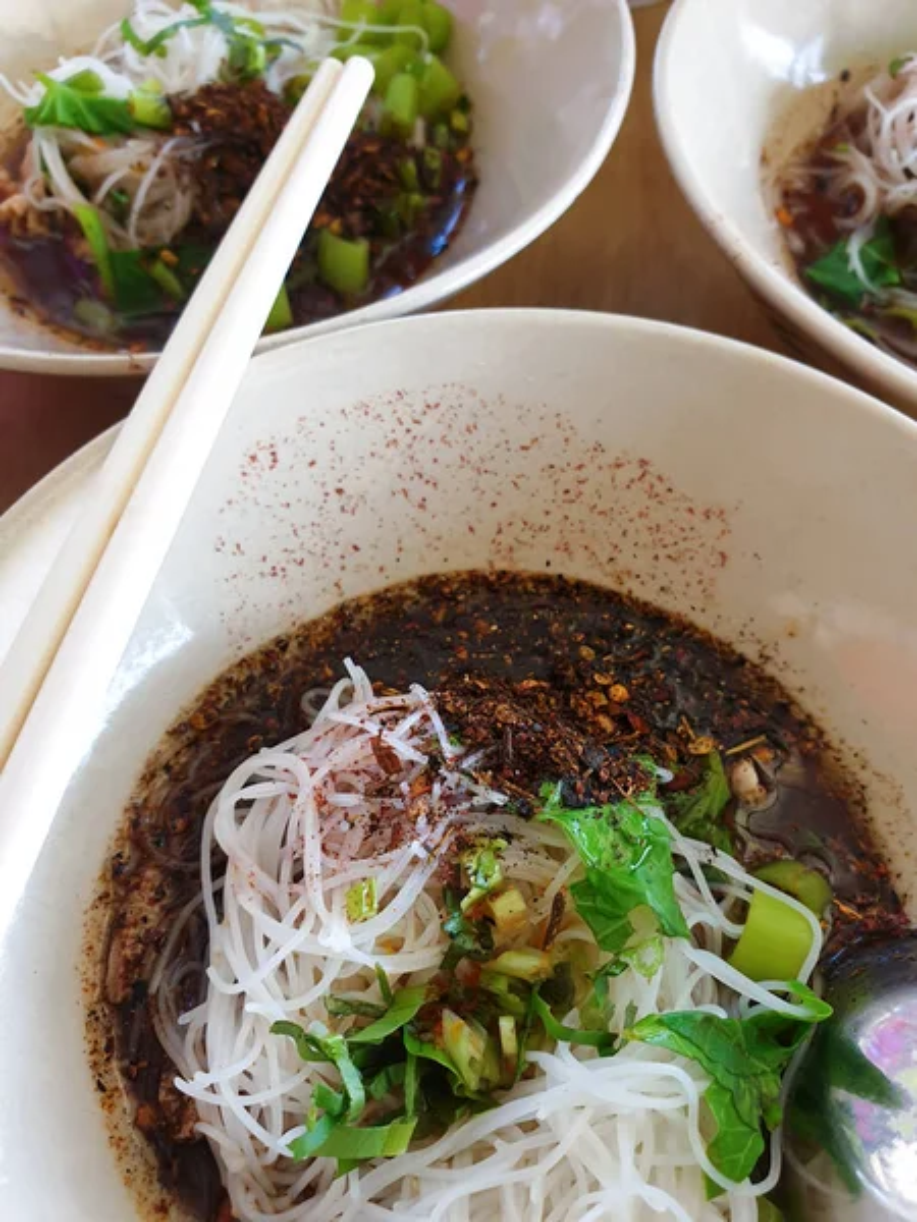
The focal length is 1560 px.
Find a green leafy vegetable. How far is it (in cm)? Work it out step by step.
Pixel: (736, 1070)
Edges: (734, 1019), (740, 1180)
Size in the image = √((740 - 734)² + (1180 - 1019)²) = 161 px
Physical size ≈ 2.3 cm
Depth = focal length · physical size / size in the image = 1560 · 2.3 / 161 = 22.3 cm
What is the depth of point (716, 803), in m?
0.255
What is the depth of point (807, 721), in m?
0.269
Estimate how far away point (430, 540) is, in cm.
27.9
